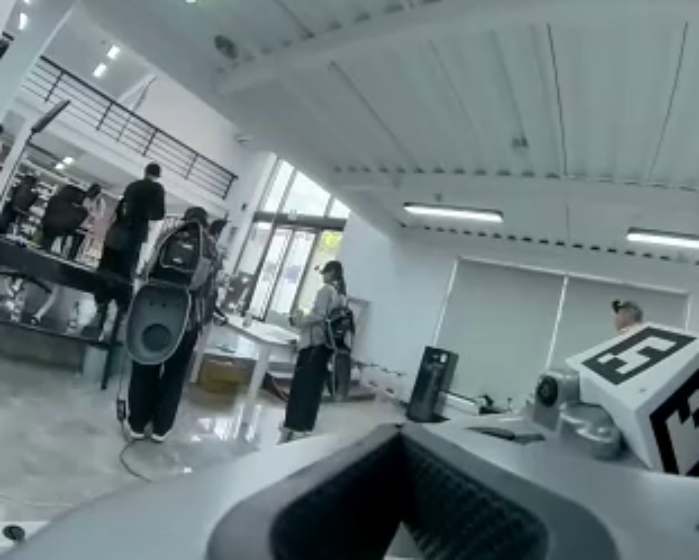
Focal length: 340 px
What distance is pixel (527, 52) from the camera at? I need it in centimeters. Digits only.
160.4
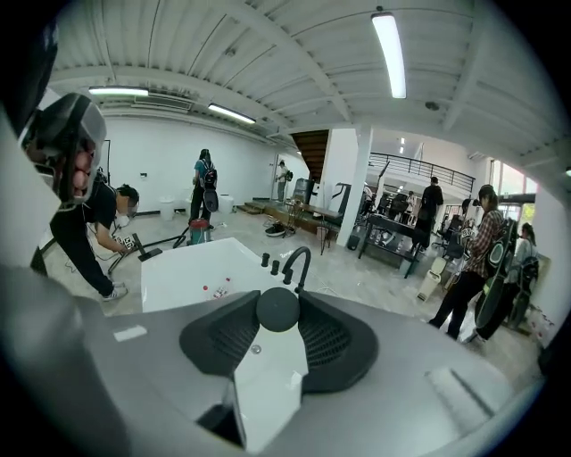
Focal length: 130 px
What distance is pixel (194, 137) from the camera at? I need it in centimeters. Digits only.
319.1
